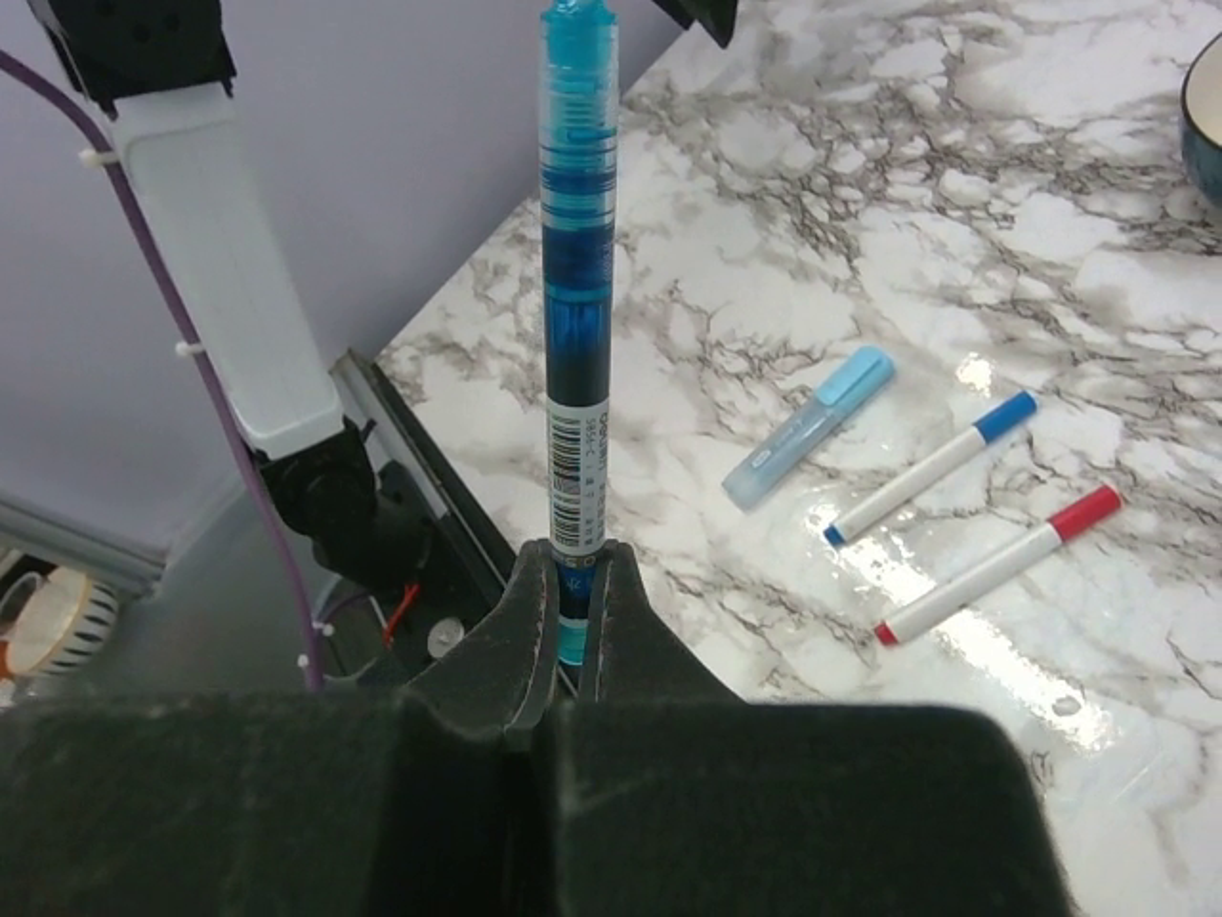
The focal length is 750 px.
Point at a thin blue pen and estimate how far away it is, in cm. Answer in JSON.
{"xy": [579, 75], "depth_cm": 8.5}
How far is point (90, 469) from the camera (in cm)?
68.4
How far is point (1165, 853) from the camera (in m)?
0.27
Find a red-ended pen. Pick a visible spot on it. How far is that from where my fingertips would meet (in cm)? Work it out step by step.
Where the fingertips would meet: at (585, 562), depth ≈ 14.9 cm
Red-ended pen: at (940, 602), depth ≈ 34.7 cm
Ahead = object depth - fingertip depth = 34.7 - 14.9 = 19.8 cm
Right of the fingertips ≈ 15.7 cm
Down from the fingertips ≈ 4.5 cm
Distance = √(ahead² + right² + down²) = √(19.8² + 15.7² + 4.5²) = 25.7 cm
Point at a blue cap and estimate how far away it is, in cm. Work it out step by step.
Location: (1012, 411)
Opposite edges: (979, 433), (1032, 399)
Apparent span = √((1032 - 979)² + (433 - 399)²) = 63 px
Physical span ≈ 3.0 cm
Depth = focal length × physical span / apparent span = 750 × 3.0 / 63 = 35.7 cm
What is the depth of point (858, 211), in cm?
49.8
